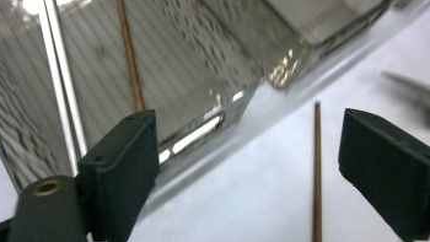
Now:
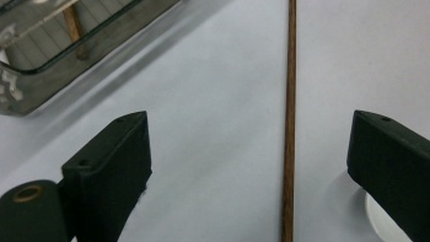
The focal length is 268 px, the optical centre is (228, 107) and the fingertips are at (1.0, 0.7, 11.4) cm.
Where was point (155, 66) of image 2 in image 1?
[209, 177]
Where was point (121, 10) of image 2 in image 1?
[199, 139]
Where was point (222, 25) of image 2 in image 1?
[264, 145]
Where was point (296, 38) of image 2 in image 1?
[321, 161]
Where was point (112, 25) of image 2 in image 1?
[187, 151]
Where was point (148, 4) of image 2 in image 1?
[216, 132]
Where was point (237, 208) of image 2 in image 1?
out of view
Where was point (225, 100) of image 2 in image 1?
[264, 210]
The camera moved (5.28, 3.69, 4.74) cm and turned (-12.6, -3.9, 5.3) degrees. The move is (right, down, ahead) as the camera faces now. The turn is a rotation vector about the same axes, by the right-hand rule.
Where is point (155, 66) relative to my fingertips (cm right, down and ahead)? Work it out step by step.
In image 1: (209, 177)
Lens distortion: small
Without the rotation = (209, 177) rotated by (12.6, 3.9, -5.3) degrees = (231, 117)
Parallax in x = 231 − 155 = 76 px
Pixels from centre = 231 − 228 = 3 px
Depth = (focal length × move right − pixels from centre × move ahead) / parallax = (268 × 5.28 − 3 × 4.74) / 76 = (1415.04 − 14.22) / 76 = 1400.82 / 76 = 18.4 cm
Right of the camera = (x − centre x) × depth / focal length = (155 − 228) × 18.4 / 268 = -5.0 cm
Down from the camera = (y − centre y) × depth / focal length = (66 − 107) × 18.4 / 268 = -2.8 cm
From the fingertips = (right, down, depth) − fingertips = (-5.0, -2.8, 18.4) − (1.0, 0.7, 11.4) = (-6.0, -3.5, 7.0) cm
Between the fingers? no
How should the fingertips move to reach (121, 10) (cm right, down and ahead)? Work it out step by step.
In image 1: (199, 139)
Lens distortion: small
Without the rotation = (199, 139) rotated by (12.6, 3.9, -5.3) degrees = (218, 82)
Parallax in x = 218 − 121 = 97 px
Pixels from centre = 218 − 228 = -10 px
Depth = (focal length × move right − pixels from centre × move ahead) / parallax = (268 × 5.28 − (-10) × 4.74) / 97 = (1415.04 − (-47.4)) / 97 = 1462.44 / 97 = 15.1 cm
Right of the camera ≈ -6.2 cm
Down from the camera ≈ -5.6 cm
From the fingertips = (right, down, depth) − fingertips = (-6.2, -5.6, 15.1) − (1.0, 0.7, 11.4) = (-7.2, -6.3, 3.7) cm
Between the fingers? no
